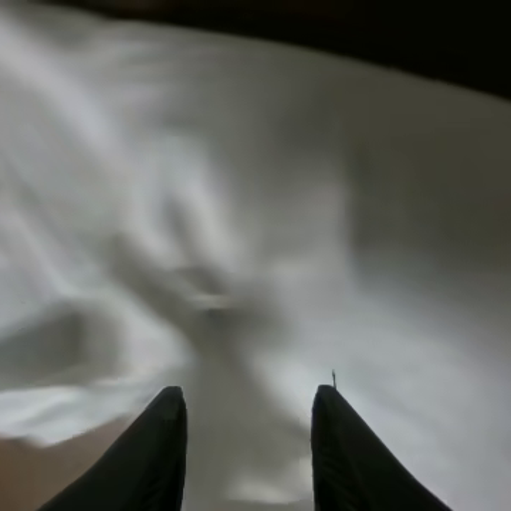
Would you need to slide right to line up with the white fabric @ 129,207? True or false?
false
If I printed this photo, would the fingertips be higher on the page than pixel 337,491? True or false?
true
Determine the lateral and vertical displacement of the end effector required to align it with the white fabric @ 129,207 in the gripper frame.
0.037 m left / 0.025 m up
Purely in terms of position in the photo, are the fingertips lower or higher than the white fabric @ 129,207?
lower
